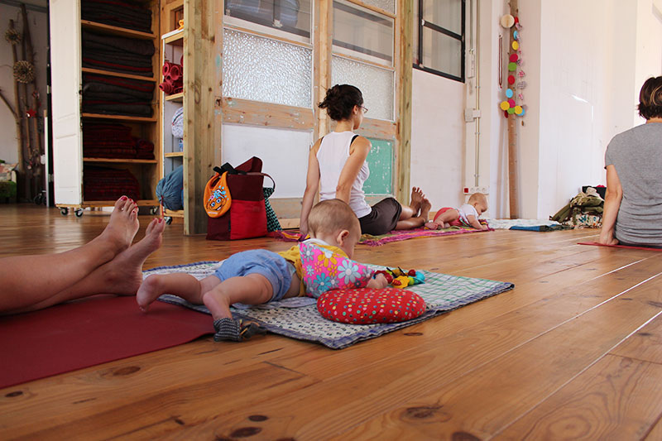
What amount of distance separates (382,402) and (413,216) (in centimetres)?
339

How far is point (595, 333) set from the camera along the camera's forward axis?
109 centimetres

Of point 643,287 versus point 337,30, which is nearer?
point 643,287

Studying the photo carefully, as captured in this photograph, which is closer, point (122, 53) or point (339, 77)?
point (339, 77)

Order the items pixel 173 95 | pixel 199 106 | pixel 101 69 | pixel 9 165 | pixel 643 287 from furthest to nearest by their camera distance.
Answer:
1. pixel 9 165
2. pixel 101 69
3. pixel 173 95
4. pixel 199 106
5. pixel 643 287

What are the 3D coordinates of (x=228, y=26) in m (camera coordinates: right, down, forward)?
(-0.73, -1.39, 3.54)

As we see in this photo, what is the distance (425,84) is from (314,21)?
1.69 meters

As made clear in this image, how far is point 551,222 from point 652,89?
2.06 meters

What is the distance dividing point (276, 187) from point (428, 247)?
59.9 inches

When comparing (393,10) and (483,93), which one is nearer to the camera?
(393,10)

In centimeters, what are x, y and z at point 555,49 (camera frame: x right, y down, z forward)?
(269, -205, 595)

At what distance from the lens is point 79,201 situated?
4832 mm

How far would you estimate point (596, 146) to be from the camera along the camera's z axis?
23.3ft

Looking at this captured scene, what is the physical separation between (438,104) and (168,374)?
16.8 feet

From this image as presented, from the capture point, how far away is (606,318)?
122 centimetres

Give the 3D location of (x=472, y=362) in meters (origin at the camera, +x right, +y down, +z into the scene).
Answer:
(0.26, 0.26, 0.89)

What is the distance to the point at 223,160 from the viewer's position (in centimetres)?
355

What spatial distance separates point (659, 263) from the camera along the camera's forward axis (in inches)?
88.6

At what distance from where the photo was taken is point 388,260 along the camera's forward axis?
2.29 m

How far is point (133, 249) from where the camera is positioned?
133 cm

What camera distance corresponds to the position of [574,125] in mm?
6512

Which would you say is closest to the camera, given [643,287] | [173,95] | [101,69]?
[643,287]

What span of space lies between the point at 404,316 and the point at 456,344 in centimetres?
17
